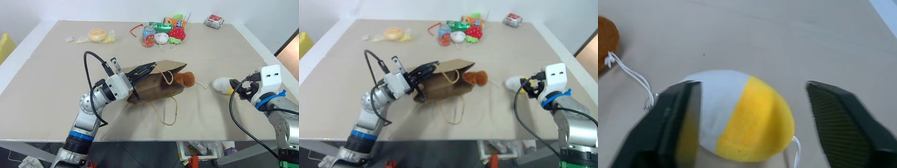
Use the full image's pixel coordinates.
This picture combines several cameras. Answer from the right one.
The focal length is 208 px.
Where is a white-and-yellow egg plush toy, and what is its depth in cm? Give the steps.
Position in the image: (738, 119)
Edge pixels: (729, 70), (755, 161)
Span in pixels = √((755 − 729)² + (161 − 70)²) = 95 px
True span ≈ 6.4 cm
Distance = focal length × true span / span in pixels = 208 × 6.4 / 95 = 14.0 cm
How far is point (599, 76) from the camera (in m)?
0.182
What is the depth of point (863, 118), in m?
0.066
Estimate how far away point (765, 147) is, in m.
0.128
